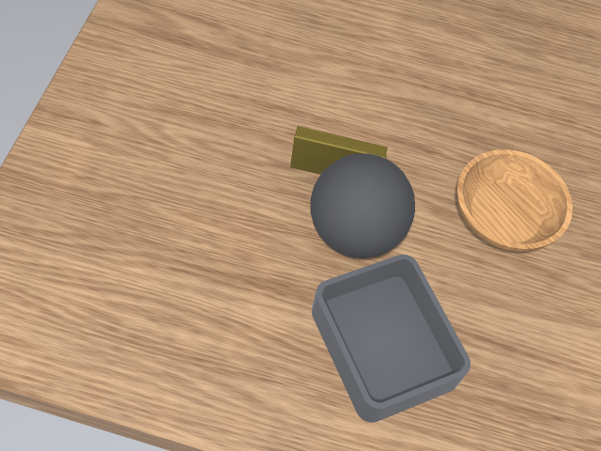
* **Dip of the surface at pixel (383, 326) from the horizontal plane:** 0°
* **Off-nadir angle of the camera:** 31°
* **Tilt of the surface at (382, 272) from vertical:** 0°
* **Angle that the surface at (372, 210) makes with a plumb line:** 54°
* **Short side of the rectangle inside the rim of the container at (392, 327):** 6 centimeters
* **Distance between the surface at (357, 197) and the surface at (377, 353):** 10 centimeters
